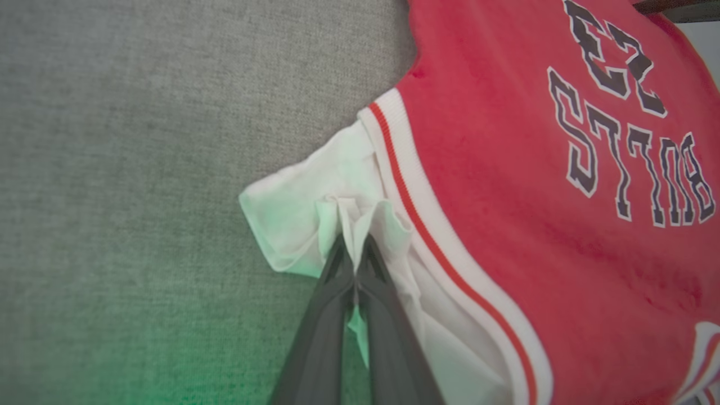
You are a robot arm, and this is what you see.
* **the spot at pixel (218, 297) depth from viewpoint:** 8.0 cm
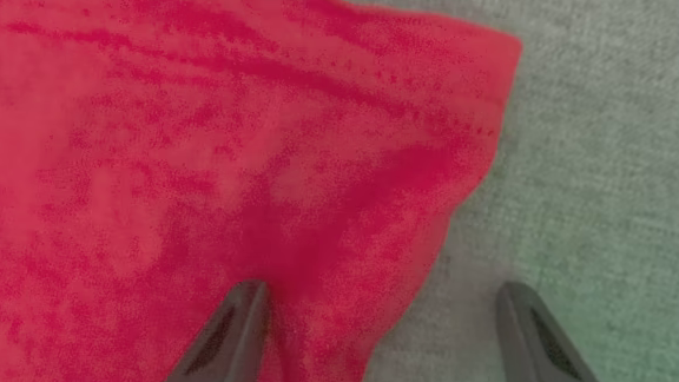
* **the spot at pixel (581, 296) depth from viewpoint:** 12.3 cm
